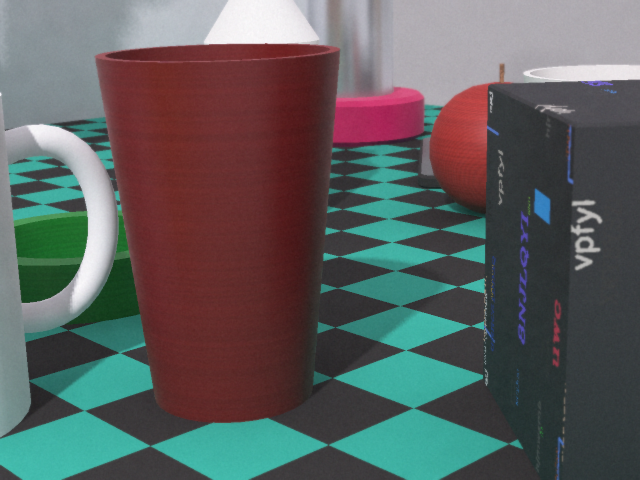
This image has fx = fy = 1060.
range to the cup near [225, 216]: 11.6 inches
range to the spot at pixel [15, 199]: 25.5 inches
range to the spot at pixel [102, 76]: 11.9 inches
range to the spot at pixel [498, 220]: 12.4 inches
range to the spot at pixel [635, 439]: 10.1 inches
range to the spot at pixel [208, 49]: 13.7 inches
